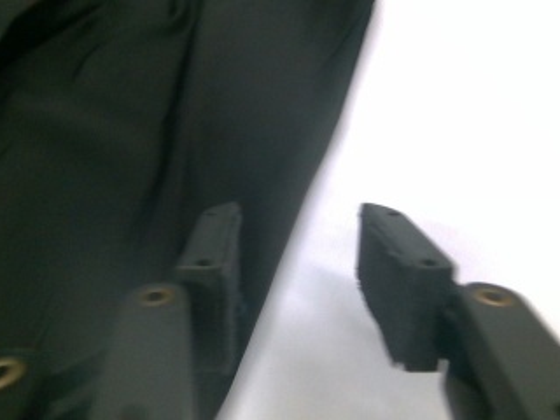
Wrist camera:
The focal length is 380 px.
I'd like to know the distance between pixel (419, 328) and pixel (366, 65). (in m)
0.149 m.
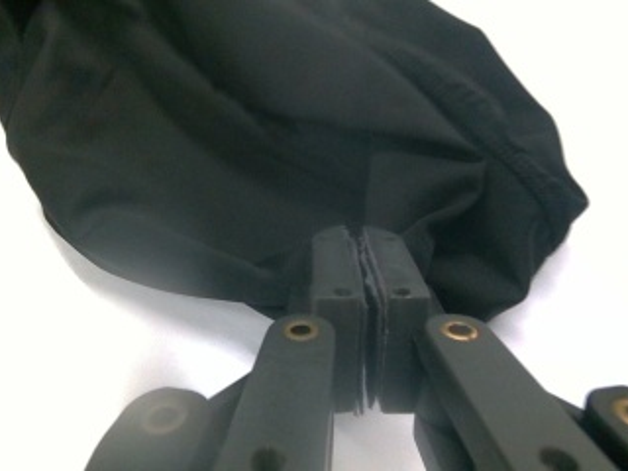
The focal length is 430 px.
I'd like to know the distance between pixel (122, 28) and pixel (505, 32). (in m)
0.206 m.
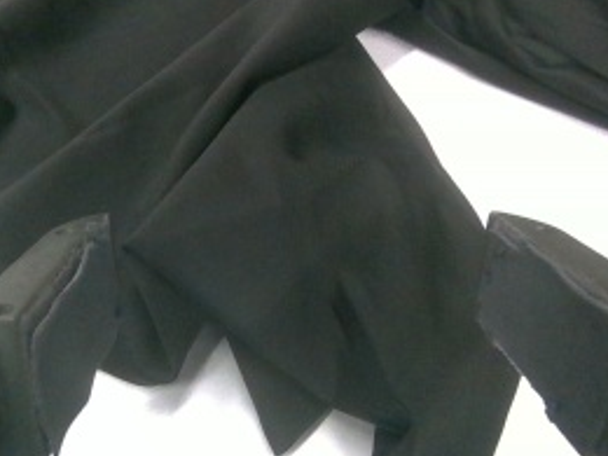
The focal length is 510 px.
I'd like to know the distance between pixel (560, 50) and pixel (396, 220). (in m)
0.126 m.
